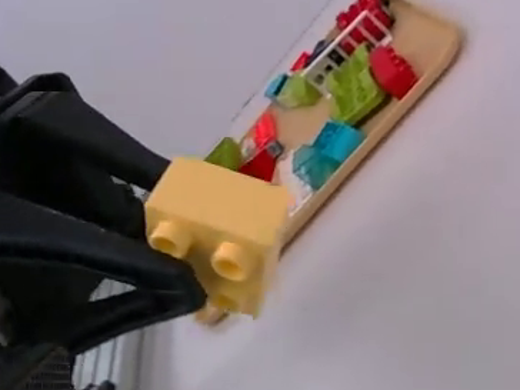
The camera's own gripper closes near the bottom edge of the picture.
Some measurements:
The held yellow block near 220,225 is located 0.047 metres from the end effector's fingertips.
